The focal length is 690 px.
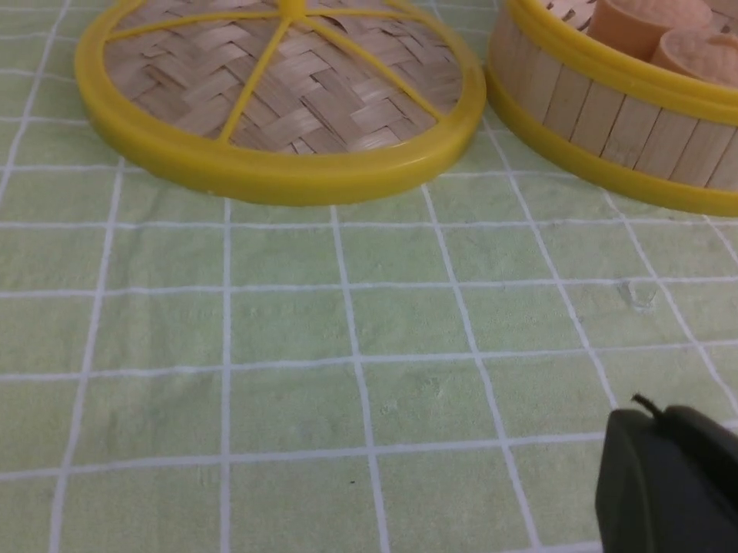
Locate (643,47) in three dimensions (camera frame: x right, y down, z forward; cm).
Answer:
(14.1, -11.8, 35.6)

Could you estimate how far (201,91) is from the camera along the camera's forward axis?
33.3cm

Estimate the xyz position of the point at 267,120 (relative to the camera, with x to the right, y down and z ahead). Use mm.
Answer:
(-47, -72, 325)

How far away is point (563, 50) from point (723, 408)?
7.28 inches

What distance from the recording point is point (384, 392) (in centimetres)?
25.0

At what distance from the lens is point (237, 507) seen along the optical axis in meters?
0.21

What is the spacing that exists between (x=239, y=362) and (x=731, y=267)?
23.1 centimetres

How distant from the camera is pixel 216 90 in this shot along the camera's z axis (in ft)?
1.09

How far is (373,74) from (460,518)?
23.0 centimetres

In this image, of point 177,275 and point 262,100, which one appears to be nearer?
point 177,275

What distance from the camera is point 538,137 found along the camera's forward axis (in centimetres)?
37.4

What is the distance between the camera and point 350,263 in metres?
0.30

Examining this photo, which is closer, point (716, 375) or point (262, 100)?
point (716, 375)

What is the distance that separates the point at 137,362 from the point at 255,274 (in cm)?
6.1

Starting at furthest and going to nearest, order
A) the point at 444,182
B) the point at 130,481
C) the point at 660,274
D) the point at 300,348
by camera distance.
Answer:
the point at 444,182
the point at 660,274
the point at 300,348
the point at 130,481

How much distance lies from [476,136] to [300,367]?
0.619ft

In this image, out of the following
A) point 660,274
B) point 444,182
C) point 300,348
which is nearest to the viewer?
point 300,348

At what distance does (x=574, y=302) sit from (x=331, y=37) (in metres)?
0.19

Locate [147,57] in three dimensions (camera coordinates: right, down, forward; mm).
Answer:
(-110, -109, 351)

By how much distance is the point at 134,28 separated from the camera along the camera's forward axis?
373 mm

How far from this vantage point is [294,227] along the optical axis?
310 mm

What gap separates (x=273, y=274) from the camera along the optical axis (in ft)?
0.94

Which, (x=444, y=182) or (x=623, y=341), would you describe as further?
(x=444, y=182)
